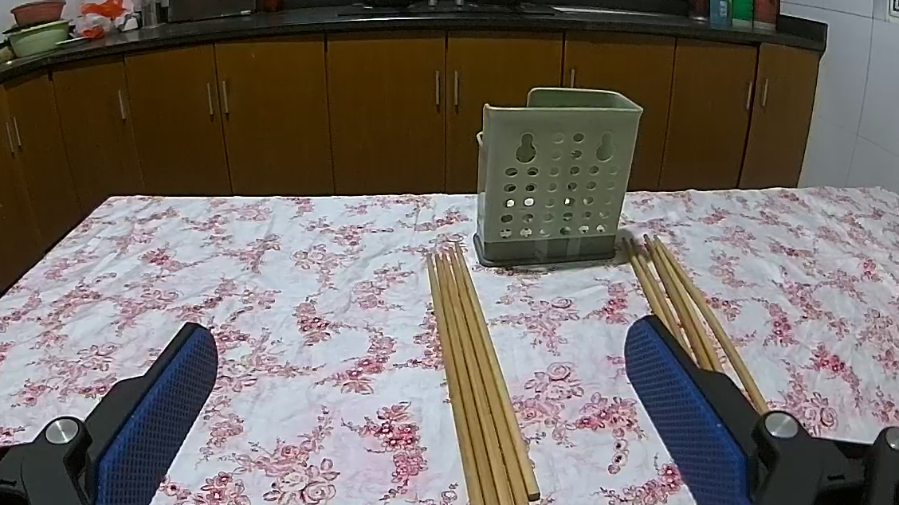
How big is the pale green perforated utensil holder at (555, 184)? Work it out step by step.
Physical size ≈ 16.0 cm
Opposite edges: (555, 263), (561, 87)
Size in pixels = √((561 − 555)² + (263 − 87)²) = 176 px
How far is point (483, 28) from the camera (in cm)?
148.7
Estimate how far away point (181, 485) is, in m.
0.208
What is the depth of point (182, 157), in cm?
163.0
